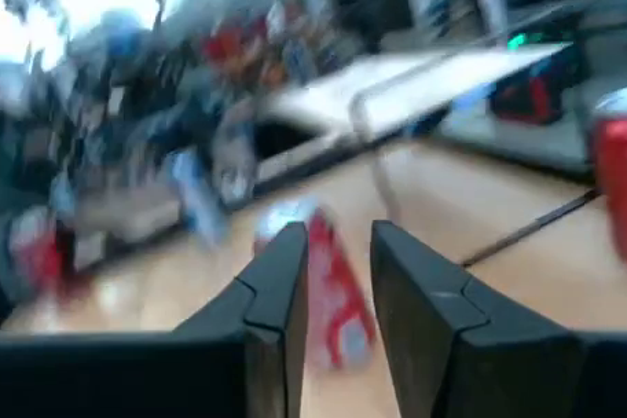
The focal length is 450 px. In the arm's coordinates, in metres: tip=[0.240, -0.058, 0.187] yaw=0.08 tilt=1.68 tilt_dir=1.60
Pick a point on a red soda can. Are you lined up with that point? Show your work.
Red soda can: pixel (340, 314)
Spot straight below the gripper: below the picture
Offset right in the picture ≈ -0.031 m
Offset up in the picture ≈ 0.184 m
Picture right, in the arm's axes = (cos(yaw), sin(yaw)) = (cos(0.08), sin(0.08)) = (0.997, 0.080)
Picture up, in the arm's axes = (-sin(yaw), cos(yaw)) = (-0.080, 0.997)
Move = offset right * picture right + offset up * picture up = -0.031 * (0.997, 0.080) + 0.184 * (-0.080, 0.997) = (-0.046, 0.181) m
Goal = tip + move = (0.240, -0.058) + (-0.046, 0.181) = (0.194, 0.123) m
Length of the move = sqrt((-0.046)^2 + 0.181^2) = 0.187 m
Lined up (within 0.02 m)? 0.187 >= 0.02, so no
